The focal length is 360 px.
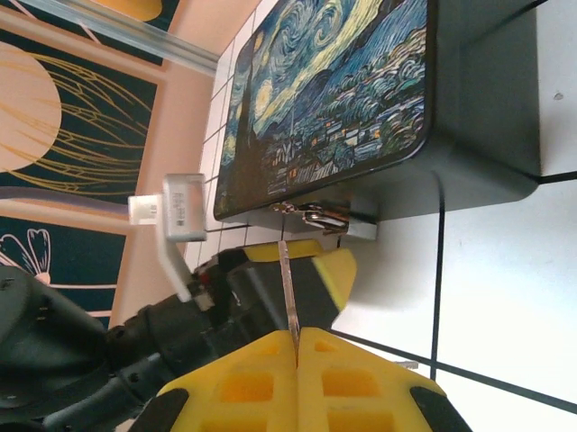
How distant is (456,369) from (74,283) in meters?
0.720

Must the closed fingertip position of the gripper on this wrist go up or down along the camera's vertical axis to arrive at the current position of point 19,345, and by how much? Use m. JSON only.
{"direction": "down", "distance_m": 0.020}

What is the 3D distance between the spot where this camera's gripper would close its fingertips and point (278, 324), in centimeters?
9.6

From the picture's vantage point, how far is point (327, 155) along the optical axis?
0.183 m

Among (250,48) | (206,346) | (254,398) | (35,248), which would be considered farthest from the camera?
(35,248)

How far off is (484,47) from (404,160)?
6.8 cm

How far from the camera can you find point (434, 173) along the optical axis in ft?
0.488

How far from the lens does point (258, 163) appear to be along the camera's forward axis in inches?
10.25

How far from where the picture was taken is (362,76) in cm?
16.9

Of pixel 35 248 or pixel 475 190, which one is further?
pixel 35 248

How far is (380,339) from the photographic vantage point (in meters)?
0.241

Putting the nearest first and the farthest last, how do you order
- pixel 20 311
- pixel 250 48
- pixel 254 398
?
pixel 254 398 → pixel 20 311 → pixel 250 48

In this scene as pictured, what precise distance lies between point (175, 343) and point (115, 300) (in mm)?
602

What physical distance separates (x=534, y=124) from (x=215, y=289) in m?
0.195

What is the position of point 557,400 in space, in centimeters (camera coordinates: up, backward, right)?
(-7.7, -15.1, 11.5)

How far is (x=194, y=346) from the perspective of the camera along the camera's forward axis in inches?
8.21

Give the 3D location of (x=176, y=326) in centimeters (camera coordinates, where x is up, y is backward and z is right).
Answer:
(-6.4, -21.2, -6.7)

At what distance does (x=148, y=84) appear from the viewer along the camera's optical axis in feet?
2.601

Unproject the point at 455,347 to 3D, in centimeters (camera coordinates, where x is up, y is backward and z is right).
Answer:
(-7.0, -19.3, 9.2)

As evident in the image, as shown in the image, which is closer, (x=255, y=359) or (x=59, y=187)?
(x=255, y=359)

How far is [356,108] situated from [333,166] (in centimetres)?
3.0

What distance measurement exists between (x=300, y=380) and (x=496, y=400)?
155mm

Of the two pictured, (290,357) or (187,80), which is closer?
(290,357)

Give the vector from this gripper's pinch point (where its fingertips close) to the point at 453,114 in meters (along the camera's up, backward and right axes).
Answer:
(0.074, -0.042, 0.061)

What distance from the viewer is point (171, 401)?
0.197ft

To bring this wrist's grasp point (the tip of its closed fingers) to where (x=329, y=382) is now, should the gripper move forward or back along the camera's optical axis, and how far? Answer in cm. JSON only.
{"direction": "back", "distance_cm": 2.4}

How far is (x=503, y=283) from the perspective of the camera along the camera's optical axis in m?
0.178
